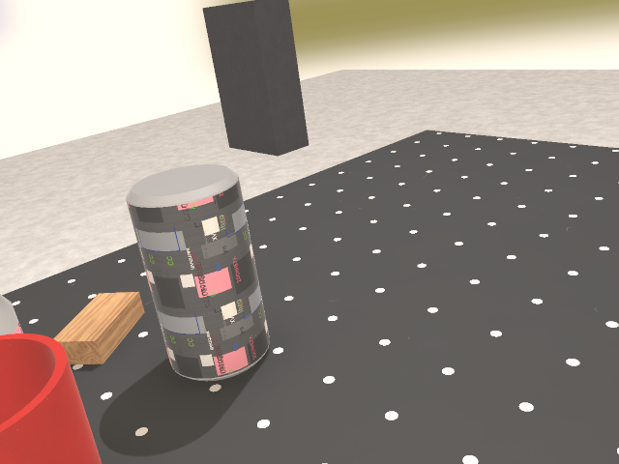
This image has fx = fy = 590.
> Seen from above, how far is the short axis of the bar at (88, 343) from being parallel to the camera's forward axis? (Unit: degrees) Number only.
80
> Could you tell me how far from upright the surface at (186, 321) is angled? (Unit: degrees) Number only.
0
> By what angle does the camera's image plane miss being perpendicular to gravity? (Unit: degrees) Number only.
68
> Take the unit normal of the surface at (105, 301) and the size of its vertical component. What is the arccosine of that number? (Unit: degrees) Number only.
0
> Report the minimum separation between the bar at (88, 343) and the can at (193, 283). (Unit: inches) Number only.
1.9
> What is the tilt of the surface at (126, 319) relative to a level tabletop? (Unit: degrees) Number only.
90
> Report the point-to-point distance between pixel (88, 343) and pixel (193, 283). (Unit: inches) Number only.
4.4
